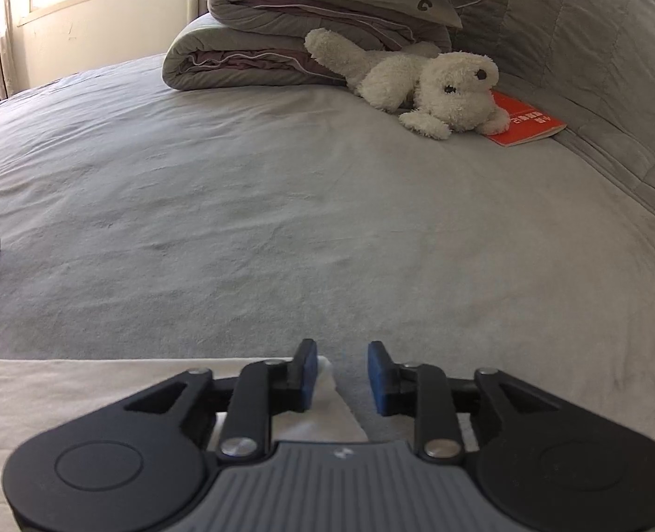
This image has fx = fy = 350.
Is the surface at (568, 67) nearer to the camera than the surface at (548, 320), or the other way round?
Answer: the surface at (548, 320)
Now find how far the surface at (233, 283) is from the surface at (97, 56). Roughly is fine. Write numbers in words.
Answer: two hundred forty-eight centimetres
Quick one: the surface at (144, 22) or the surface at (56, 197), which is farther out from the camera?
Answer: the surface at (144, 22)
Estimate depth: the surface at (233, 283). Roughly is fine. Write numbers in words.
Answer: twenty-one centimetres
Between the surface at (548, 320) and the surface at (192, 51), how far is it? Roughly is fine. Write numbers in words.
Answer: sixty-eight centimetres
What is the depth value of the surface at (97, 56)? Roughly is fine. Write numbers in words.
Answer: one hundred sixty-two centimetres
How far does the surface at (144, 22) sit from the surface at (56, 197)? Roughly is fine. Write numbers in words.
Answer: two hundred twenty-one centimetres
